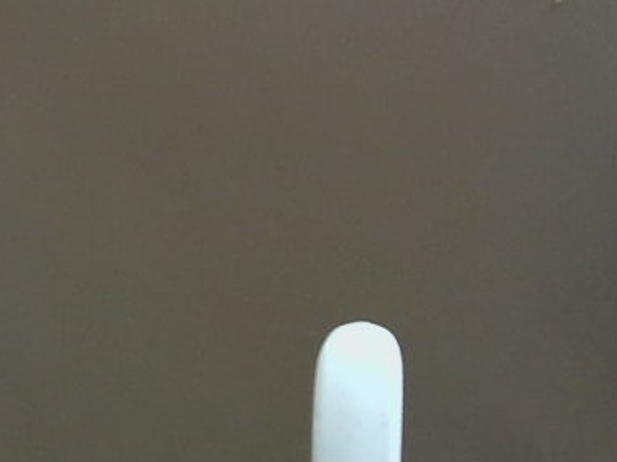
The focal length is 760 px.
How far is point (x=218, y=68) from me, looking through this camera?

Looks like 10.8 in.

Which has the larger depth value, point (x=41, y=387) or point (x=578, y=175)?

Point (x=41, y=387) is farther.

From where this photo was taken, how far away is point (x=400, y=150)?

About 9.9 in.

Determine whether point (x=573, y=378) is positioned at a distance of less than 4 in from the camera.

No

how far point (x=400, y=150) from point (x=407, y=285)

I'd say 1.7 in.

